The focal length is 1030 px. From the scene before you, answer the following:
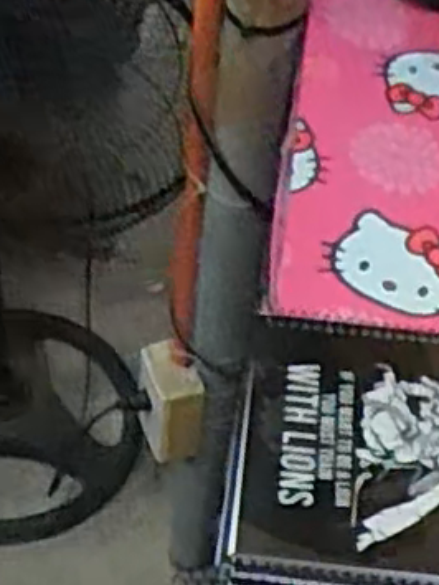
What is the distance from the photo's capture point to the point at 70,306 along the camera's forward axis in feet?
5.965

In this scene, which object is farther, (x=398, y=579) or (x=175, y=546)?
(x=175, y=546)

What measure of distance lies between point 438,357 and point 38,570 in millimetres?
1005

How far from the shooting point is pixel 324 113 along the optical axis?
0.708 metres

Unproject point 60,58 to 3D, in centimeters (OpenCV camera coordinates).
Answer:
(-14.1, -20.4, 96.0)

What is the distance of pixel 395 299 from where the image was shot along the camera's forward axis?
618mm

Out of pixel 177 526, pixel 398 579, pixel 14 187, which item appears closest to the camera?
pixel 398 579

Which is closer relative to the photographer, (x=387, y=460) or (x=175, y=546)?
(x=387, y=460)

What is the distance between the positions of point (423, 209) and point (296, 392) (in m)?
0.195

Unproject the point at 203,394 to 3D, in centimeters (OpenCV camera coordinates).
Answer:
(-1.6, 10.5, 106.3)

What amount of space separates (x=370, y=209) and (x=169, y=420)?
49.2 centimetres

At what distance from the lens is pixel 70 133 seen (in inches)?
40.72

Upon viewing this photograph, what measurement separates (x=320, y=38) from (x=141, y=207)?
1.209 ft

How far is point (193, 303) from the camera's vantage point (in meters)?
1.028

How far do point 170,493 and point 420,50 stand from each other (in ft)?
2.594

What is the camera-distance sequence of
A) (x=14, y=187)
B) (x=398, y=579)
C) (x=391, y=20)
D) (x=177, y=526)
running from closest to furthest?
(x=398, y=579) → (x=391, y=20) → (x=14, y=187) → (x=177, y=526)

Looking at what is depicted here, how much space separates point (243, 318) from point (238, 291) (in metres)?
0.034

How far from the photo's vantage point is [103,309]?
1.804 m

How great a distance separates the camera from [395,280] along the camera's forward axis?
62.4cm

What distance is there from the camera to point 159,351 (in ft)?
3.517

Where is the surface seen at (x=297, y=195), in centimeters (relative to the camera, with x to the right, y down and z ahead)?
(4.9, -5.9, 66.8)

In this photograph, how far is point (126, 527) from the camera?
4.586 ft

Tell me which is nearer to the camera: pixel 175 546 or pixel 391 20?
pixel 391 20
